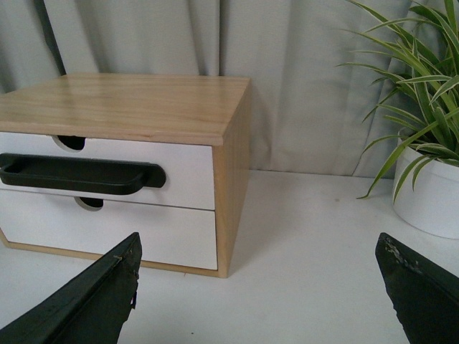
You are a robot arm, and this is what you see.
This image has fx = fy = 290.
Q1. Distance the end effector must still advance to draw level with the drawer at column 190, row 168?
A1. 0.182 metres

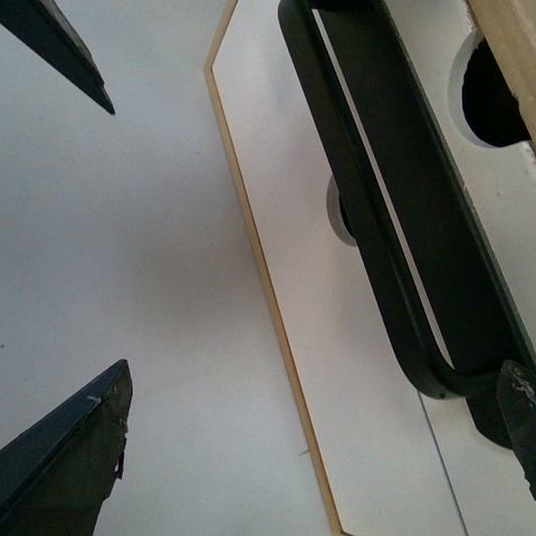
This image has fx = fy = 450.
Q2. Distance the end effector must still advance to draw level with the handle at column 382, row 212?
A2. 0.058 metres

